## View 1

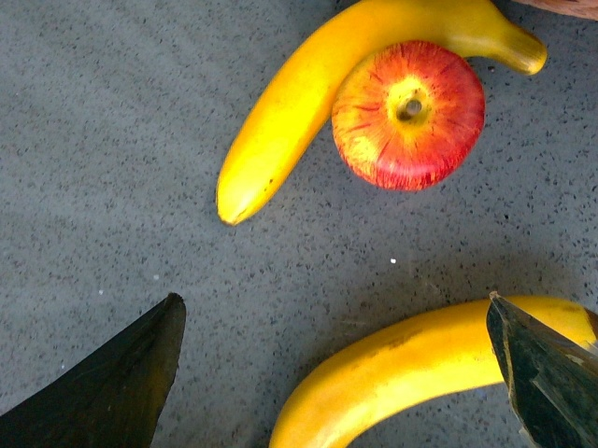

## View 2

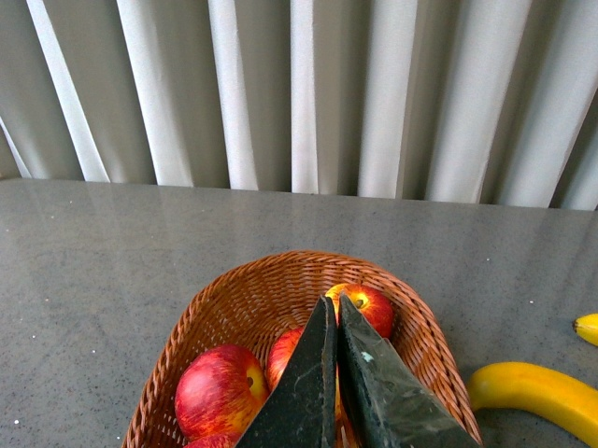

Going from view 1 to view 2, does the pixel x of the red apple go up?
No.
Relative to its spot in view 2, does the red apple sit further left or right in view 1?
Right.
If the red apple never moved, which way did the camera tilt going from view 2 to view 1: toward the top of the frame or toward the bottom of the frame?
Toward the bottom of the frame.
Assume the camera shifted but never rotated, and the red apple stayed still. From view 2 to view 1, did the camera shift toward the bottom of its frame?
Yes.
